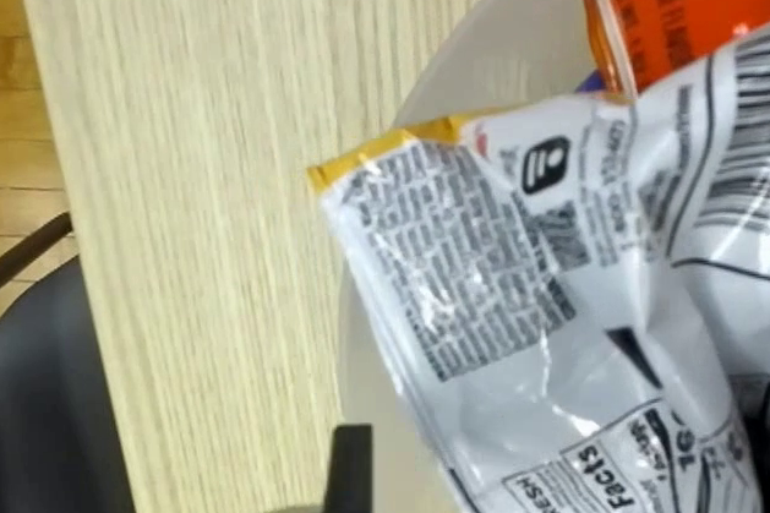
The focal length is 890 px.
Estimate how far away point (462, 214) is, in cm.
14.6
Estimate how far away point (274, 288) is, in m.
0.29
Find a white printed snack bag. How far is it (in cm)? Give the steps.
Position in the image: (536, 323)
Opposite edges: (421, 434), (708, 336)
Size in pixels = √((708 - 421)² + (434 - 336)²) = 303 px
Physical size ≈ 4.9 cm
Depth = focal length × physical size / size in pixels = 890 × 4.9 / 303 = 14.4 cm
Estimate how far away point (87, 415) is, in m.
0.67
